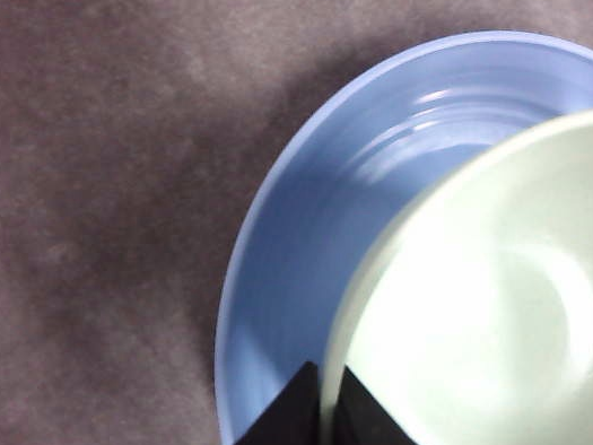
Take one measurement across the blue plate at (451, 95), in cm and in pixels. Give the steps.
Actual size ≈ 14.0 cm
Edge pixels: (218, 319), (573, 44)
Apparent size = √((573 - 218)² + (319 - 44)²) = 449 px
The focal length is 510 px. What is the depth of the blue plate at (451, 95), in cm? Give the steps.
Depth = focal length × actual size / apparent size = 510 × 14.0 / 449 = 15.9 cm
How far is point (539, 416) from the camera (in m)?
0.154
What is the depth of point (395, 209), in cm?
16.9
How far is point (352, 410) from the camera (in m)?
0.094
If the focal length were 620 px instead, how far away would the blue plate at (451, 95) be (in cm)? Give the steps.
Depth = focal length × actual size / apparent size = 620 × 14.0 / 449 = 19.3 cm
